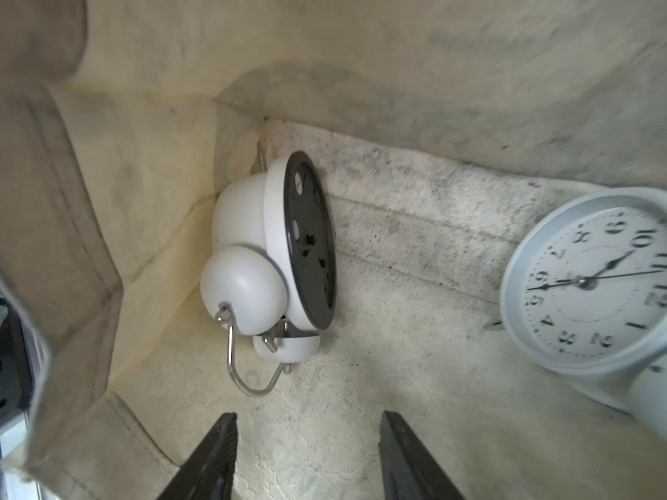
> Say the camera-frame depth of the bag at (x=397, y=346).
Somewhere near 23.3 centimeters.
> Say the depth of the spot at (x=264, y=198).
Somewhere near 16.0 centimeters.
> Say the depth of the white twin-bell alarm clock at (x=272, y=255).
Somewhere near 15.7 centimeters.
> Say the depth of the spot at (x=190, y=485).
Somewhere near 5.9 centimeters.
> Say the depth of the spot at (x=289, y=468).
Somewhere near 17.3 centimeters.
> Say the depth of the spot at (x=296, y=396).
Somewhere near 20.5 centimeters.
